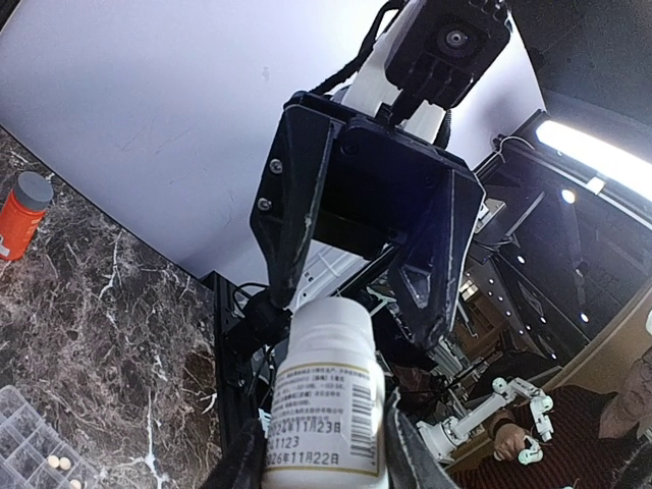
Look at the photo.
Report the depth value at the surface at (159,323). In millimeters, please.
roughly 511 millimeters

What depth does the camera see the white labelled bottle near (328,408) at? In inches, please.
roughly 3.2 inches

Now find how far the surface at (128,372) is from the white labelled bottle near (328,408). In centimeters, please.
roughly 41.7 centimeters

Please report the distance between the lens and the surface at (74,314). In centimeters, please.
roughly 37.5 centimeters

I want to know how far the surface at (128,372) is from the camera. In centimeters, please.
roughly 39.1 centimeters

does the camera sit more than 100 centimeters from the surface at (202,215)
no

